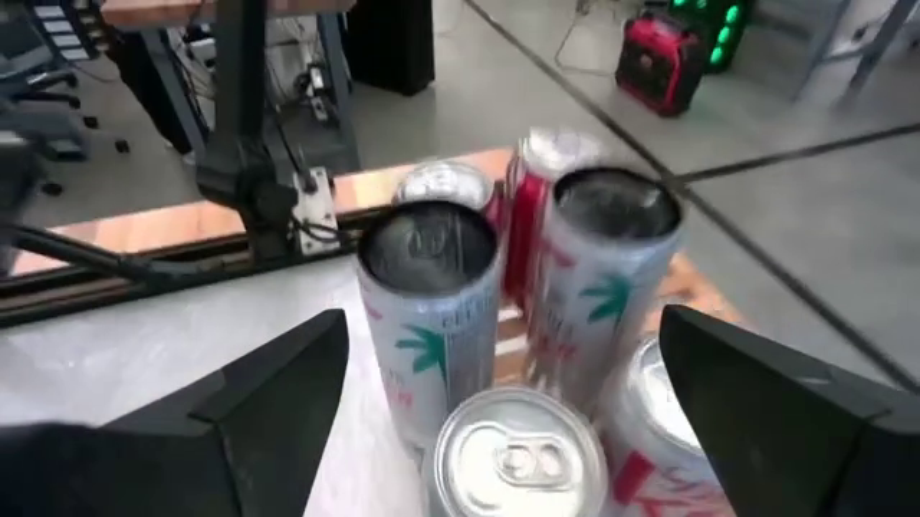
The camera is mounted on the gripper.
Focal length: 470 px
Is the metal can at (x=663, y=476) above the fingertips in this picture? No.
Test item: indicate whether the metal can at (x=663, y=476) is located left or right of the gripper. Looks like right.
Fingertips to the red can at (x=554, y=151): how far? 7.3 inches in a straight line.
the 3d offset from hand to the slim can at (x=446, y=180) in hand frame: Go 0.7 inches left, 0.2 inches up and 6.6 inches forward.
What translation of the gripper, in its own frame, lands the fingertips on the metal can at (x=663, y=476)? In the end effector's frame, the offset from the fingertips to the metal can at (x=663, y=476) is 2.3 inches right, 2.7 inches down and 1.0 inches forward.
